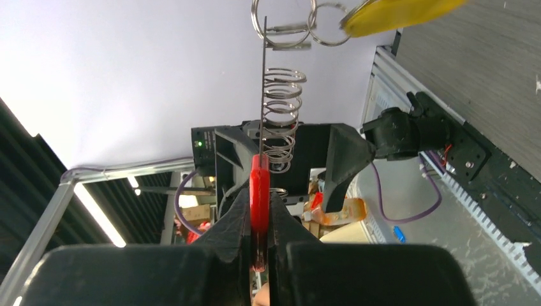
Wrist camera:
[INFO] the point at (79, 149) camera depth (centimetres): 74
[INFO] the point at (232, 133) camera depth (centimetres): 24
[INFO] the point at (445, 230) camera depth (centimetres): 54
